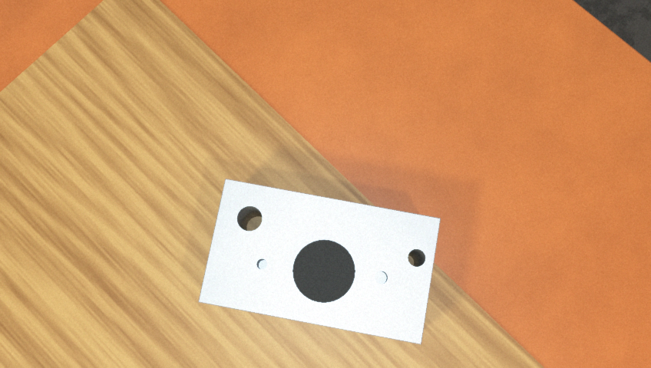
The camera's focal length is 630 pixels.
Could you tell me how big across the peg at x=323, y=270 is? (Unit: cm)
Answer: 3.4 centimetres
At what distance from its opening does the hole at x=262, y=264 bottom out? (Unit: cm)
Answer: 1.2 centimetres
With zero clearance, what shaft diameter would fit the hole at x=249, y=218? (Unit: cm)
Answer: 1.4 centimetres
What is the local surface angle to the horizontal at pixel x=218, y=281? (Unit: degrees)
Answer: 0 degrees
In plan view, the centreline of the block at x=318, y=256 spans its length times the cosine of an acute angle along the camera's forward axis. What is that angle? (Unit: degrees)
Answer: 80 degrees
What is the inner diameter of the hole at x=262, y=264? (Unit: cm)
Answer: 0.6 centimetres
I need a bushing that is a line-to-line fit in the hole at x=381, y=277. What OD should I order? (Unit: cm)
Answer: 0.7 centimetres
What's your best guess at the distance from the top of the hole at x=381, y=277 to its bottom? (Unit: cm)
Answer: 0.8 centimetres
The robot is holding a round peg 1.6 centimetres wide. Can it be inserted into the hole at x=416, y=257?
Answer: no
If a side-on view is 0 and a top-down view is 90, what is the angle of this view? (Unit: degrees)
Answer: 80 degrees
